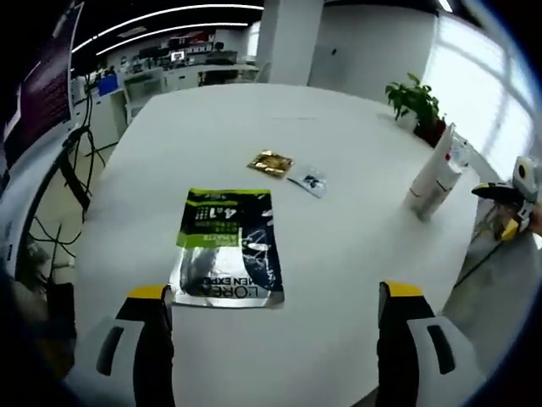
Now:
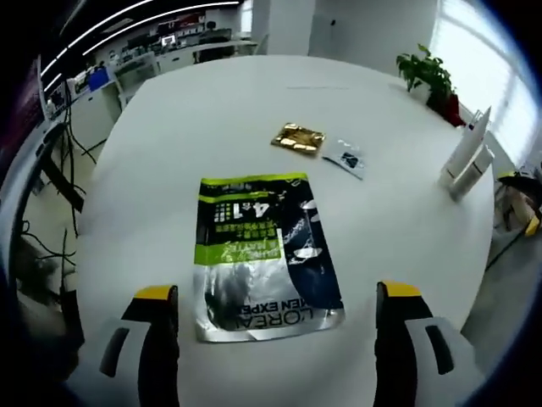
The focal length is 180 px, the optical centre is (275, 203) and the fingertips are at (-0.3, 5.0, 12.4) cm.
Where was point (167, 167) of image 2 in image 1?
[165, 177]
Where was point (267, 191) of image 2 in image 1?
[237, 201]
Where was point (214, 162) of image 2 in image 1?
[200, 175]
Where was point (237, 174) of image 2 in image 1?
[218, 187]
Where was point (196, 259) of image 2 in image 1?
[177, 243]
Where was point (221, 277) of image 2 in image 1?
[193, 257]
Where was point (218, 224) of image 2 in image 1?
[197, 220]
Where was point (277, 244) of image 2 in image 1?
[237, 238]
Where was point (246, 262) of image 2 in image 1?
[213, 248]
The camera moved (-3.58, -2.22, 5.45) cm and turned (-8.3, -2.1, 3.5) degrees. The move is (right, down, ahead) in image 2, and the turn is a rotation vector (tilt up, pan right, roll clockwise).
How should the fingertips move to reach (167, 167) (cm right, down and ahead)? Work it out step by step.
Match in image 1: (165, 177)
Lens distortion: too large to triangulate
Depth by eye ≈ 20.0 cm
Right of the camera ≈ -14.0 cm
Down from the camera ≈ -4.6 cm
From the fingertips = (right, down, depth) - fingertips = (-14.0, -4.6, 20.0) - (-0.3, 5.0, 12.4) = (-13.7, -9.6, 7.6) cm
Is that point where the fingertips would close? no
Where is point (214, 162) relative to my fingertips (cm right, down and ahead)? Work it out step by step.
Match in image 1: (200, 175)
Lens distortion: too large to triangulate
Depth by eye ≈ 20.7 cm
Right of the camera ≈ -7.4 cm
Down from the camera ≈ -5.0 cm
From the fingertips = (right, down, depth) - fingertips = (-7.4, -5.0, 20.7) - (-0.3, 5.0, 12.4) = (-7.1, -10.0, 8.3) cm
Is that point where the fingertips would close? no
